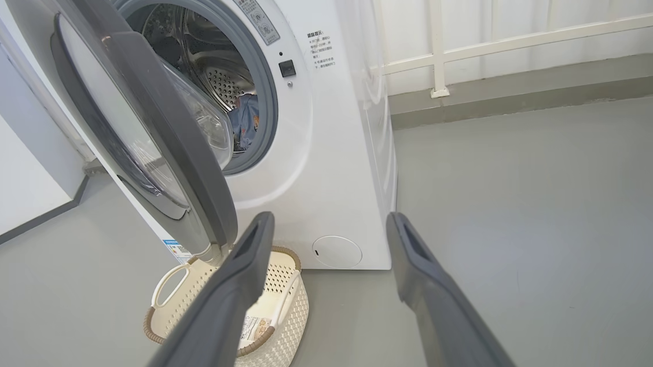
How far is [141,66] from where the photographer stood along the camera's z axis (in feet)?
0.644

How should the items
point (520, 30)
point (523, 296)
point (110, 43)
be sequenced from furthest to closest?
point (520, 30)
point (523, 296)
point (110, 43)

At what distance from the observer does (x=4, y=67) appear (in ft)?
4.113

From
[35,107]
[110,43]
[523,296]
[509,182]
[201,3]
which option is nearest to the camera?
[110,43]

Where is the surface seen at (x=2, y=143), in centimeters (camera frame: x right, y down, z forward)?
(-145.5, -17.9, 117.9)

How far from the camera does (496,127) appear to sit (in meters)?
1.024

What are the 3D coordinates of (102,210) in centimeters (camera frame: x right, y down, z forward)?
(-107.0, 13.2, 132.6)

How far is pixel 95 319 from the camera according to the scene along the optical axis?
72.8 centimetres

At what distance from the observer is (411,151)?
1.037 meters

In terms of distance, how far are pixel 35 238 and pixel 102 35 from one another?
1674 mm

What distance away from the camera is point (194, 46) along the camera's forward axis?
28.07 inches

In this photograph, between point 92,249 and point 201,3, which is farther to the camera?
point 92,249

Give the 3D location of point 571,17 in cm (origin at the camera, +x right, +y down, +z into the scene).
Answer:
(85.8, -58.1, 95.7)

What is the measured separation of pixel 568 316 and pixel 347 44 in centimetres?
53.8

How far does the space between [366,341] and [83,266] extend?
1.015 metres

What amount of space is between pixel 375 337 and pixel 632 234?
0.532 metres

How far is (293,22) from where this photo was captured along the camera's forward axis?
0.357m

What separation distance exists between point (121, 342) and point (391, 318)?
0.617m

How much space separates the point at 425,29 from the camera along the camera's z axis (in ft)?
3.487

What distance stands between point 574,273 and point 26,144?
2.003 m

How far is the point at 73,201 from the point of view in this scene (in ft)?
4.742

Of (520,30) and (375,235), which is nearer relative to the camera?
(375,235)

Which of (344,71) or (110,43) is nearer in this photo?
(110,43)
